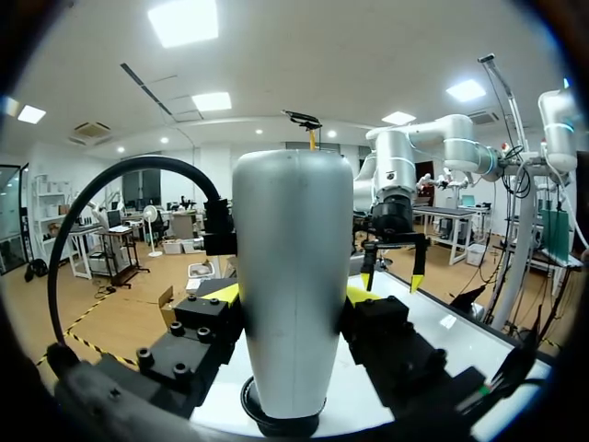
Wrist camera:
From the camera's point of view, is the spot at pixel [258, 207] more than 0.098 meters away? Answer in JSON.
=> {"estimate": false}
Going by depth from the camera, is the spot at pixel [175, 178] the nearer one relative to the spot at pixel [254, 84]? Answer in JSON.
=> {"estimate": false}
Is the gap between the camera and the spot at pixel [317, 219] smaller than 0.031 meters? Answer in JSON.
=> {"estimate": false}
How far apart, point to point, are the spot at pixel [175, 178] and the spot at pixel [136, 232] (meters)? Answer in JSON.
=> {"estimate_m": 1.89}
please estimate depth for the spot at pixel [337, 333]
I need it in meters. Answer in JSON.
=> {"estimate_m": 0.09}
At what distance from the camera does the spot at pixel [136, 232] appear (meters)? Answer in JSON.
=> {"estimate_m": 4.00}
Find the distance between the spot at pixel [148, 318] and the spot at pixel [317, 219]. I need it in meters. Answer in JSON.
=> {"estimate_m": 2.04}
